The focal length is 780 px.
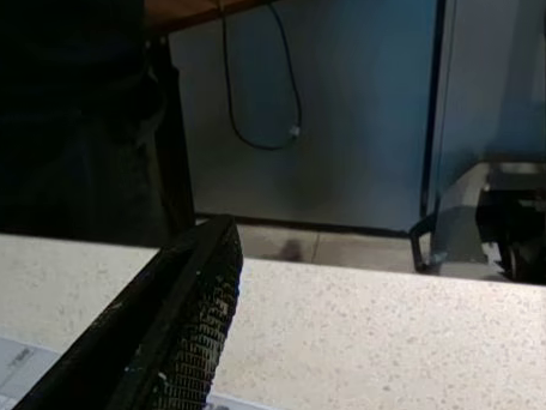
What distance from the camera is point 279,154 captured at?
1881 mm

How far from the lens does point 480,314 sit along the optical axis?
496mm

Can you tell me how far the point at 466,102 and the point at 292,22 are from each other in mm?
417

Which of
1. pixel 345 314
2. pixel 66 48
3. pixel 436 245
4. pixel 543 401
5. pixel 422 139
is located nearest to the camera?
pixel 543 401

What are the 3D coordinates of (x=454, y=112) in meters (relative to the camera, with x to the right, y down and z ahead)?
(0.412, -0.214, 1.759)

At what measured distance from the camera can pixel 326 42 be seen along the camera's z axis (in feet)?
5.535

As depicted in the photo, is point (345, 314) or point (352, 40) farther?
point (352, 40)

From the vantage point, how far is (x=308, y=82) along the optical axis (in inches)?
68.97

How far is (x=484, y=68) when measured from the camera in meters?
1.696

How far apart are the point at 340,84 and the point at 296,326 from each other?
1300 mm

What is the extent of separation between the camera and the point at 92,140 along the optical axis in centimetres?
70.7

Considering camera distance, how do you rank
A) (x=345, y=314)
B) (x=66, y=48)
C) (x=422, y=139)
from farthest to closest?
(x=422, y=139)
(x=66, y=48)
(x=345, y=314)

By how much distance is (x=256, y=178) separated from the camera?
1932 millimetres

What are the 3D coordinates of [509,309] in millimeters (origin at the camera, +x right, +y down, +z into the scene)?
(156, 69, 497)

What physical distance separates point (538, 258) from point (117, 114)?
95.4 cm

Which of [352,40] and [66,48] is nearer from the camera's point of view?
[66,48]

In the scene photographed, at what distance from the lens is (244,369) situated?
0.470 meters

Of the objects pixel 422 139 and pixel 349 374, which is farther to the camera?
pixel 422 139

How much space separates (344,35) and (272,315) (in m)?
1.247

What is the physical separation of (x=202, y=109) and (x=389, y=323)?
4.587 ft

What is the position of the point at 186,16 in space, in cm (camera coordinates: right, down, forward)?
(-10.4, -24.5, 110.9)

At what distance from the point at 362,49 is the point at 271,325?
126.5 centimetres

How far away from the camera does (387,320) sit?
0.497m
